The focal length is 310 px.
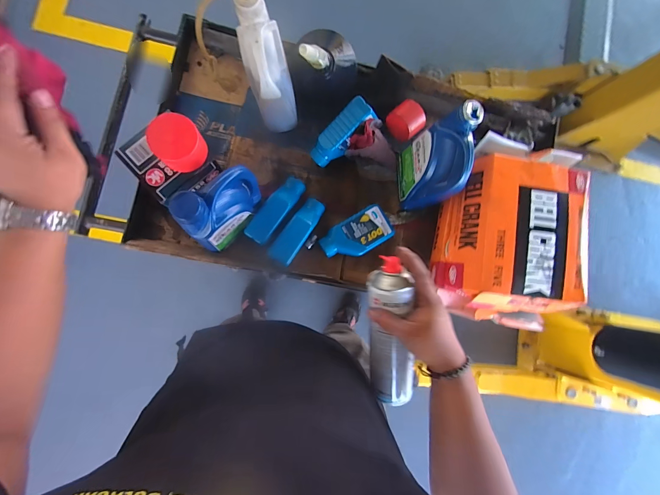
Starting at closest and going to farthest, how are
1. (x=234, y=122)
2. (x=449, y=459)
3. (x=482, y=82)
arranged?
(x=449, y=459)
(x=234, y=122)
(x=482, y=82)

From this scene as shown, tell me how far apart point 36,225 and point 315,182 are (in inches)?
16.83

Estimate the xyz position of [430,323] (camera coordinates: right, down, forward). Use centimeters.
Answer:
(12.5, 9.4, 37.9)

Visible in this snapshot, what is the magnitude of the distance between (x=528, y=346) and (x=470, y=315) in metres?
1.19

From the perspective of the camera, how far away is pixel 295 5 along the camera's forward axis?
1.92 meters

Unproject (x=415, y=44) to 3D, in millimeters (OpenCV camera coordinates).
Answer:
(553, -1323, 1986)

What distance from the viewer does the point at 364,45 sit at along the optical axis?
203.7 centimetres

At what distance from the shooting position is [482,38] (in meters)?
1.82

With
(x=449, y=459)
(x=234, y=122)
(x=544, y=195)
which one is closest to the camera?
(x=449, y=459)

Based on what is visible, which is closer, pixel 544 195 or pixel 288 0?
pixel 544 195

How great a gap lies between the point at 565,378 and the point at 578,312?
15.64 inches

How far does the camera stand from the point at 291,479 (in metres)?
0.47

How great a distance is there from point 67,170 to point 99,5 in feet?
5.86

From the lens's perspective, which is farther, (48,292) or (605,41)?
(605,41)

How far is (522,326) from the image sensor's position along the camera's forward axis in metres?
0.58

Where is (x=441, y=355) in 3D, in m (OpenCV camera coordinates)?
(0.137, 0.134, 0.377)

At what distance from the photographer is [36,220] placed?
0.30 meters

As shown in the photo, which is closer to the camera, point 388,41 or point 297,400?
point 297,400

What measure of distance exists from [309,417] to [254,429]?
0.299ft

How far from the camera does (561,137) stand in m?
1.68

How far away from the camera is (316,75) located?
1.897ft

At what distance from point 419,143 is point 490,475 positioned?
1.616 feet

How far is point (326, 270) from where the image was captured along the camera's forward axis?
0.61m
